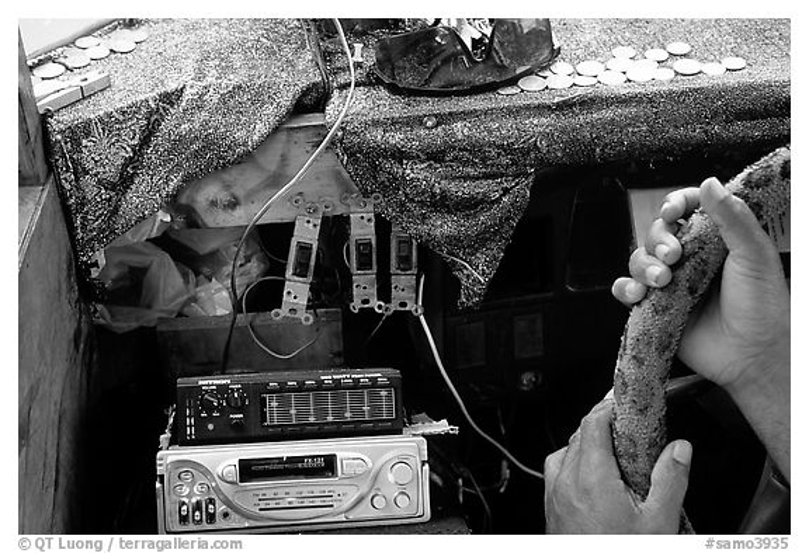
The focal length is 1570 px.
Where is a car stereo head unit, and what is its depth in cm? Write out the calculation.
Position in the image: (292, 486)
Edges: (158, 491), (427, 477)
Size in the image = sqrt((427 - 158)^2 + (491 - 477)^2) = 269 px
Actual size: about 18.5 cm
Depth = focal length * actual size / size in the image = 1570 * 18.5 / 269 = 108.0 cm
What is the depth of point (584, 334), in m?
1.297
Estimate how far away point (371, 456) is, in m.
1.082
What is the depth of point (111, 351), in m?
1.265
